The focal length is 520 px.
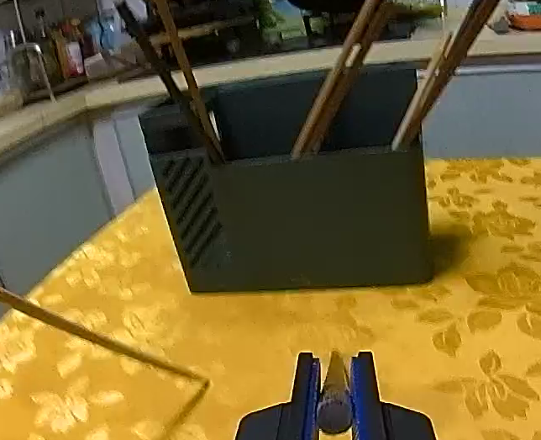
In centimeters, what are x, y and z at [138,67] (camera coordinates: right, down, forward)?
(-41.1, -46.3, 150.4)

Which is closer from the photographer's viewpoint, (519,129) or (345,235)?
(345,235)

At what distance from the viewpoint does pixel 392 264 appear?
385mm

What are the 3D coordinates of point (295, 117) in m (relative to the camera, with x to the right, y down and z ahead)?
(0.018, -0.080, 0.397)

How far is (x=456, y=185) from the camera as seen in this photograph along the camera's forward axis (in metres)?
0.548

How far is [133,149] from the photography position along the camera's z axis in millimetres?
1264

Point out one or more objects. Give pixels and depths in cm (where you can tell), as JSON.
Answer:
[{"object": "dark green utensil holder", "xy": [315, 223], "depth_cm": 38.6}, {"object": "light wooden chopstick", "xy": [97, 341]}]

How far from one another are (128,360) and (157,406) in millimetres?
66

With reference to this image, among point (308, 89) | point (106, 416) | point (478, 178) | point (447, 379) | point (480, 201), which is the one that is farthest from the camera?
point (478, 178)

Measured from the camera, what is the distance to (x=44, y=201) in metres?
1.116

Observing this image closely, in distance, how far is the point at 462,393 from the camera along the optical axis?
0.275m

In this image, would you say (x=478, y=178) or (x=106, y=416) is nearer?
(x=106, y=416)

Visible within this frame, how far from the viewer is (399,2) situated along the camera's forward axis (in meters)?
1.432

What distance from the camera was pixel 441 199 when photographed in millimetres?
520

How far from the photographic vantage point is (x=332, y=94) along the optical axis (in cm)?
37.4

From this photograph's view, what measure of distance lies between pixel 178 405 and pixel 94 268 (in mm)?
266

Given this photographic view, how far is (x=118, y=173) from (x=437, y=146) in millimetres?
793

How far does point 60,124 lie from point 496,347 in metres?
1.130
